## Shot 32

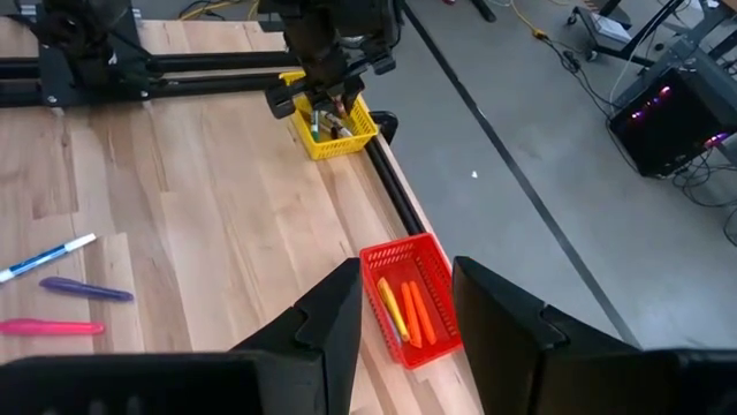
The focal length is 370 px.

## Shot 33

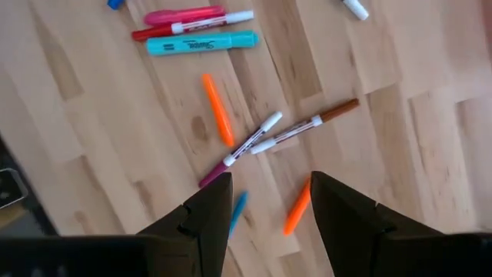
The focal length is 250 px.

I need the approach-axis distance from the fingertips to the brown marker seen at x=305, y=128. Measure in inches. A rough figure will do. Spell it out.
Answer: seven inches
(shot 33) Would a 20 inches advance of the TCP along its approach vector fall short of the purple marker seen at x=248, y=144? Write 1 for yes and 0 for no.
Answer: 0
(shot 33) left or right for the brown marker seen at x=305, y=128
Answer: right
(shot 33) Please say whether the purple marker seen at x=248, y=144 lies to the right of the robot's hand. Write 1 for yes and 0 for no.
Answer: 0
